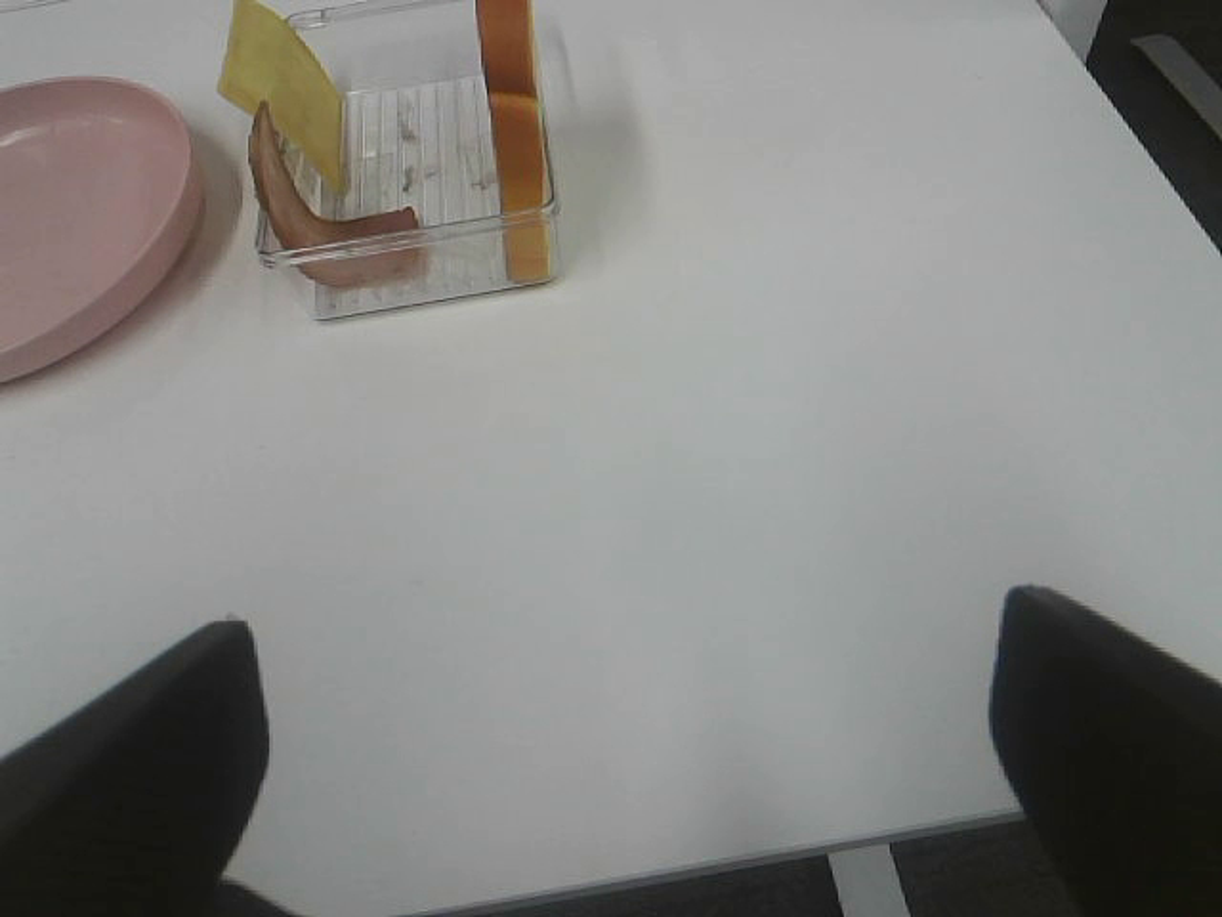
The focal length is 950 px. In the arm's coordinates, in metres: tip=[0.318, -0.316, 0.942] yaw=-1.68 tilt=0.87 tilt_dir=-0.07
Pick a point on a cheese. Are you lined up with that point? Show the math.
Cheese: at (279, 85)
Where the gripper would land if lowered straight down: (625, 843)
Offset right in the picture ≈ -0.163 m
Offset up in the picture ≈ 0.341 m
Picture right, in the arm's axes = (cos(yaw), sin(yaw)) = (cos(-1.68), sin(-1.68)) = (-0.109, -0.994)
Picture up, in the arm's axes = (-sin(yaw), cos(yaw)) = (0.994, -0.109)
Move = offset right · picture right + offset up · picture up = -0.163 · (-0.109, -0.994) + 0.341 · (0.994, -0.109) = (0.357, 0.125) m
Target = tip + move = (0.318, -0.316) + (0.357, 0.125) = (0.675, -0.191) m
Length of the move = √(0.357² + 0.125²) = 0.378 m
Lined up (within 0.02 m)? 0.378 ≥ 0.02, so no
